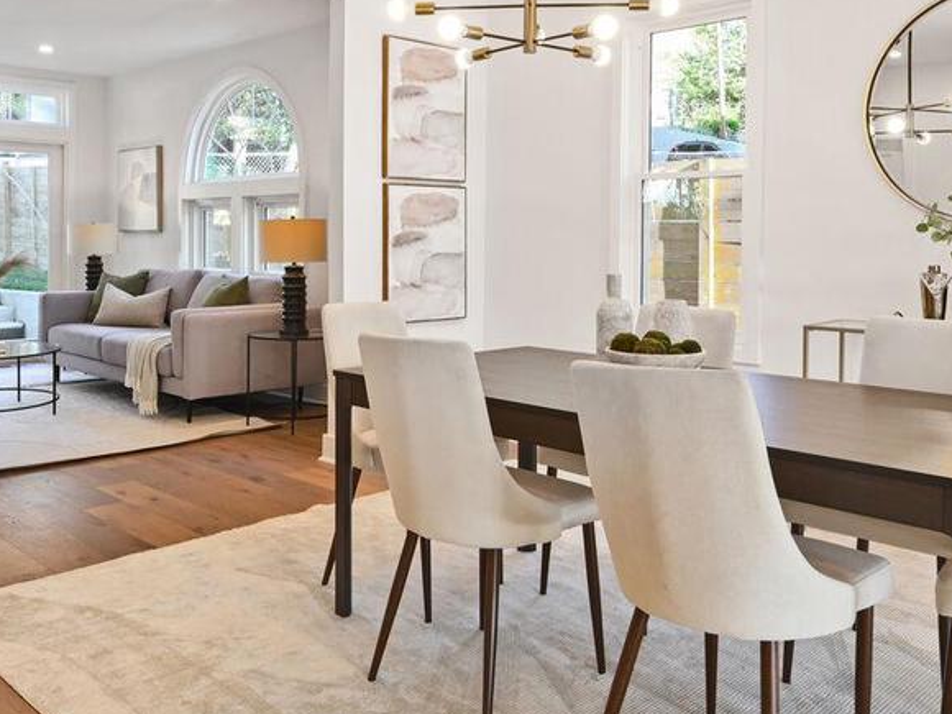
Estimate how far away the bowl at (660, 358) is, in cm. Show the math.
Edge pixels: (599, 358), (705, 359)
Real size ≈ 30.8 cm
Size in pixels = √((705 − 599)² + (359 − 358)²) = 106 px
Focal length ≈ 920 px
Distance = focal length × real size ÷ size in pixels = 920 × 30.8 ÷ 106 = 267.3 cm
